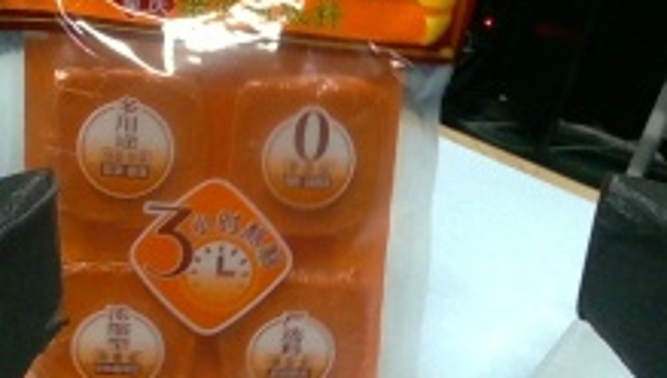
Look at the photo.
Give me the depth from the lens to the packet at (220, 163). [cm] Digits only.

23.9

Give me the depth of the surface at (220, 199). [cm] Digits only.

24.3

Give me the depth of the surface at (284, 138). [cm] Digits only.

24.1

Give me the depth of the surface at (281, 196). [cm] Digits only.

24.7

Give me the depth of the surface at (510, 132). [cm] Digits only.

212.4

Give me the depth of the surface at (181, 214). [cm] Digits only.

24.1

